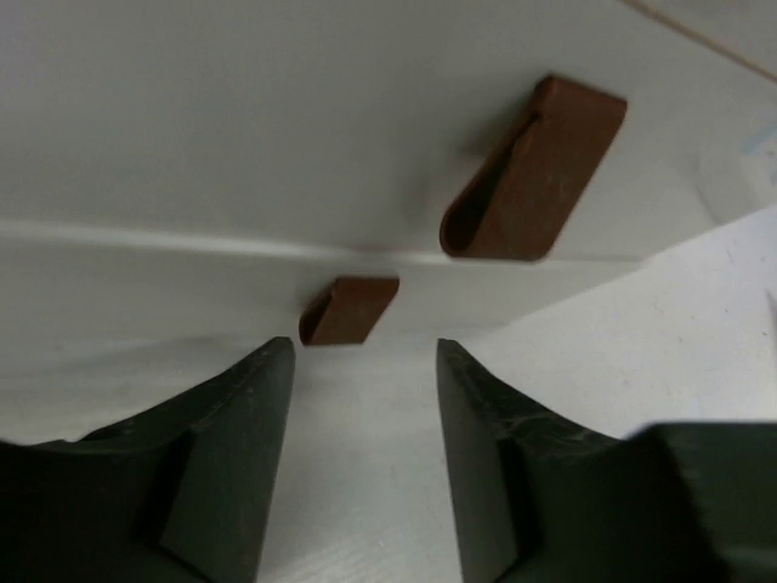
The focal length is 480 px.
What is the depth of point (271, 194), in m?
0.094
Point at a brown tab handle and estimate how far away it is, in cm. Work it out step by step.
Pixel: (511, 213)
Endpoints: (482, 258), (581, 85)
Apparent span = sqrt((581 - 482)**2 + (258 - 85)**2) = 199 px
Actual span ~ 3.3 cm
Distance from the camera = focal length * actual span / apparent span = 480 * 3.3 / 199 = 8.0 cm
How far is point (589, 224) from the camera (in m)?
0.136
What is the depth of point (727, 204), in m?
0.146
